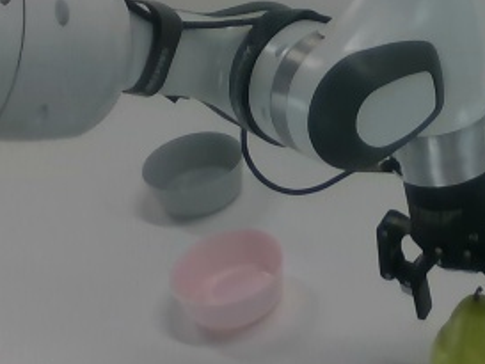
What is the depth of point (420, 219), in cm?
86.7
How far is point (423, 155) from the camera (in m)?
0.818
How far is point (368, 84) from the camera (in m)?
0.722
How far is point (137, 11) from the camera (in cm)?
72.5
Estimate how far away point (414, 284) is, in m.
0.938
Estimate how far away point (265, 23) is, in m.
0.788
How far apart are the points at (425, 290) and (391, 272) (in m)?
0.040
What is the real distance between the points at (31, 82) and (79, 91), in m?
0.029
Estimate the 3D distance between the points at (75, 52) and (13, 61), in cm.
3.3
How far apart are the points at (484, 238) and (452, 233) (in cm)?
3.7
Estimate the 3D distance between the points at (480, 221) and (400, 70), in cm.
18.2
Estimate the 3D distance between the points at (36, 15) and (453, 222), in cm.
39.9
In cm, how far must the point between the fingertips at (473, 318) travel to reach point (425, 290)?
4.9
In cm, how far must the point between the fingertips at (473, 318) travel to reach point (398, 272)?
7.8
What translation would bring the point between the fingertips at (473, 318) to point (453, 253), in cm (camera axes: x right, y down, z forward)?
-2.0, -6.3, -4.8
